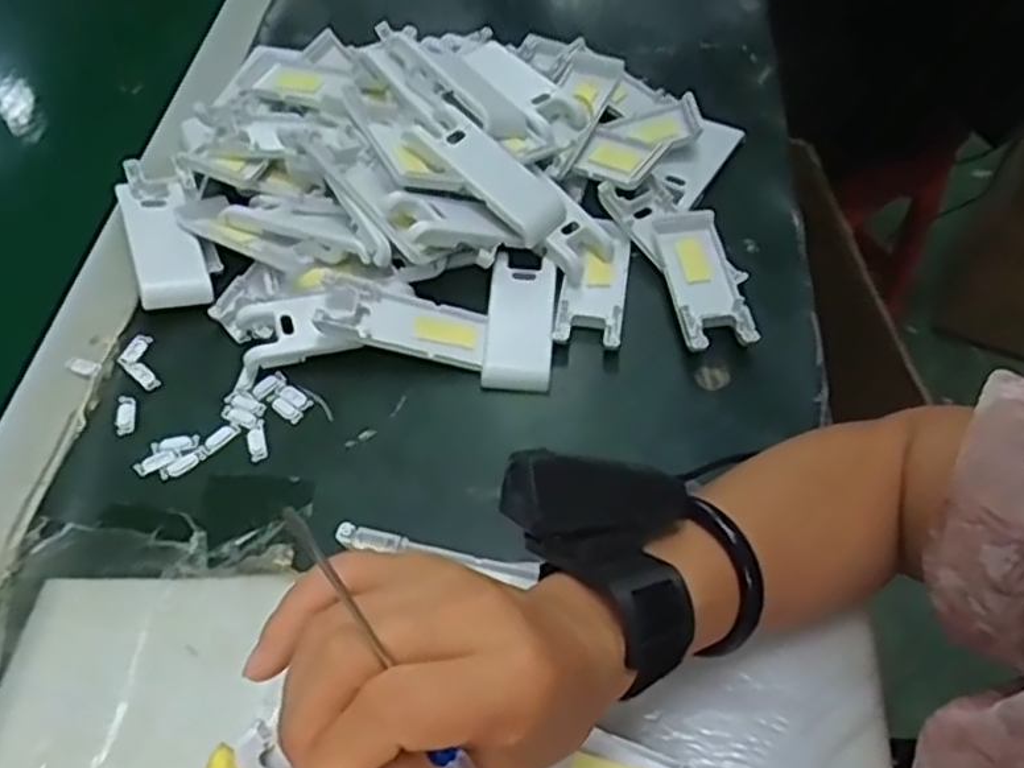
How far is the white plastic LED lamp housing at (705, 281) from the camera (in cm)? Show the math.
Edges: (697, 210), (742, 345)
Physical span ≈ 8.6 cm
Span in the image = √((742 - 697)² + (345 - 210)²) = 142 px
Focal length ≈ 830 px
Distance = focal length · physical span / span in the image = 830 · 8.6 / 142 = 50.3 cm
